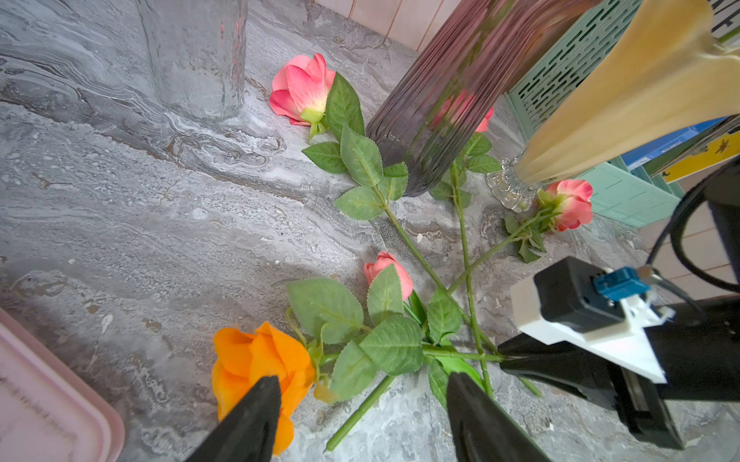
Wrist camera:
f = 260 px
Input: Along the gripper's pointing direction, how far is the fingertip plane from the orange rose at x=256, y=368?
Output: Something like 29 millimeters.
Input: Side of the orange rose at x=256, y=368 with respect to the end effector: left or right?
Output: The answer is left.
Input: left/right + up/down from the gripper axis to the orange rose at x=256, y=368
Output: You'd move 55 millimeters left and 30 millimeters down.
